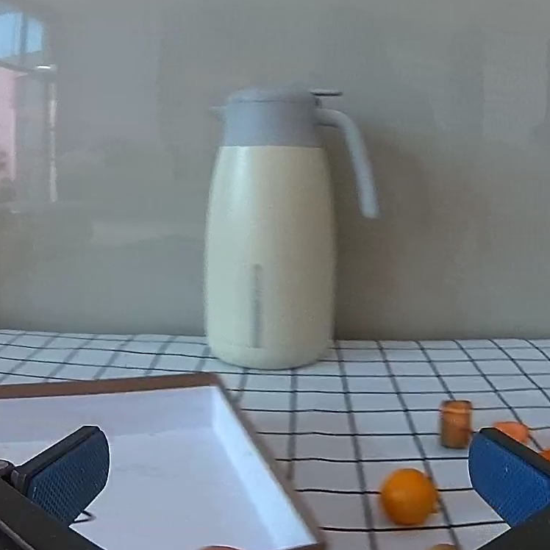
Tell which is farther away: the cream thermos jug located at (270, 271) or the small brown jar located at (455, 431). cream thermos jug
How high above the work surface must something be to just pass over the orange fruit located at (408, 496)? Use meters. 0.030
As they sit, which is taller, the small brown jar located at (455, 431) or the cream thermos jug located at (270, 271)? cream thermos jug
